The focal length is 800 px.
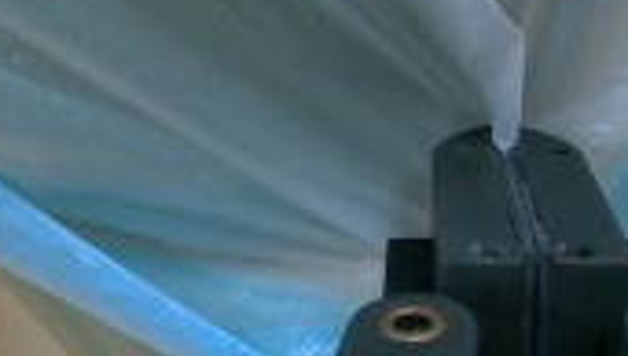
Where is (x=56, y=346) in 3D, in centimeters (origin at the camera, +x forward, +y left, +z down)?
(22.4, 6.7, 4.5)

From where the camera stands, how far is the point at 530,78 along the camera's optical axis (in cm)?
11.7

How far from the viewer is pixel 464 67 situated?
0.374 ft

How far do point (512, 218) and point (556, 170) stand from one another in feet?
0.050

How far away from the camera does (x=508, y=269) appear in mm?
78

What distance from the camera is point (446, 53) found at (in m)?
0.113

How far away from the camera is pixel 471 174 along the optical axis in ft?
0.324

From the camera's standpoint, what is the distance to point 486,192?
0.093 metres

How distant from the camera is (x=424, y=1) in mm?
106

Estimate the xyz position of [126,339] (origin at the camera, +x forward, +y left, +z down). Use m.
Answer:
(0.221, 0.048, 0.042)

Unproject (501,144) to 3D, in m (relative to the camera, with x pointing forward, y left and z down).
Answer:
(0.113, -0.027, -0.005)

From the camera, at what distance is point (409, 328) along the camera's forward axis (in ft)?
0.228

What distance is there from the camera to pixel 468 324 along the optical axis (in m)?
0.070
